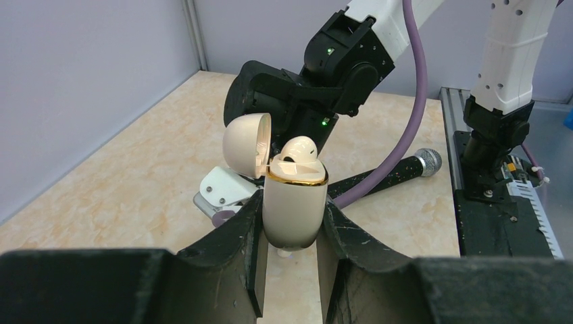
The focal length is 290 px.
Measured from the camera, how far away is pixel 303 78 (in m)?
0.31

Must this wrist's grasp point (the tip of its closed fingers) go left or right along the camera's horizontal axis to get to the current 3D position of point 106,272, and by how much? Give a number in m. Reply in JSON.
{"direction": "left", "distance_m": 0.021}

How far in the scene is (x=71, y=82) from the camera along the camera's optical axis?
0.57 metres

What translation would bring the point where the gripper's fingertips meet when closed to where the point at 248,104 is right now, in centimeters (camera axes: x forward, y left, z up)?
(11.5, 3.8, 7.1)

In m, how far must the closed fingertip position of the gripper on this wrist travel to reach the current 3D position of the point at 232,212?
0.15

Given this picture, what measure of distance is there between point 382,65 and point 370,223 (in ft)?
0.86

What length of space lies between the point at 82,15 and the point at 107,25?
58 mm

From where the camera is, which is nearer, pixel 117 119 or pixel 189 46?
pixel 117 119

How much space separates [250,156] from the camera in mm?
94

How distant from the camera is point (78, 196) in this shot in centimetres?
52.0

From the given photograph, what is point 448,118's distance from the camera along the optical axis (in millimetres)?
678

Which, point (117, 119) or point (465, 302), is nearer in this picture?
point (465, 302)

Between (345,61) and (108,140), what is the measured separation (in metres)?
0.61

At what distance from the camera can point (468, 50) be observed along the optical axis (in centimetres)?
71.6

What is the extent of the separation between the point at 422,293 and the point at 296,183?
0.06 m

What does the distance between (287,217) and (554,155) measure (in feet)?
2.31

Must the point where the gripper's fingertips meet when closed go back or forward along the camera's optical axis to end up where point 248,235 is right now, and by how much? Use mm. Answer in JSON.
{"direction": "back", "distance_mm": 59}

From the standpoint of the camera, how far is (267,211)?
0.10 metres

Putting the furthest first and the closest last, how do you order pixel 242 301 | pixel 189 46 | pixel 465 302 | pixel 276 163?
pixel 189 46 → pixel 276 163 → pixel 242 301 → pixel 465 302

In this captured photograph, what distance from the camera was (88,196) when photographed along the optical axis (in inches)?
20.36

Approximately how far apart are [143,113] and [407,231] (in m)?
0.68

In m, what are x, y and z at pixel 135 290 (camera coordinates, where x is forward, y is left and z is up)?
(0.032, 0.017, -0.014)

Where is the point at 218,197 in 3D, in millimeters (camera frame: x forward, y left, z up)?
(287, 71, -35)

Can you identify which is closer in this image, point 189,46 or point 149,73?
point 149,73

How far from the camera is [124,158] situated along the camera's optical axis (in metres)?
0.60

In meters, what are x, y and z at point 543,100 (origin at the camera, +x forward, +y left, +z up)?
(0.722, -0.632, 0.153)

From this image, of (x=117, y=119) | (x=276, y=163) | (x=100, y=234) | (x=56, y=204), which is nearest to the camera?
(x=276, y=163)
